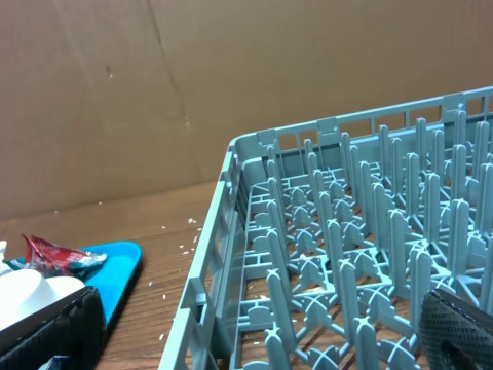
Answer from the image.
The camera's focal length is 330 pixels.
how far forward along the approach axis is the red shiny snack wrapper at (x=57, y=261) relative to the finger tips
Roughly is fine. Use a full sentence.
To be level with the red shiny snack wrapper at (x=57, y=261), the gripper must still advance 28 cm.
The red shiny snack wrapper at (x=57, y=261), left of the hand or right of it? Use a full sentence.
Relative to my fingers, the red shiny snack wrapper at (x=57, y=261) is on my left.
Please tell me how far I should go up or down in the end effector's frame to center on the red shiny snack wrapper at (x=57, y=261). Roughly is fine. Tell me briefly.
Shift 20 cm down.
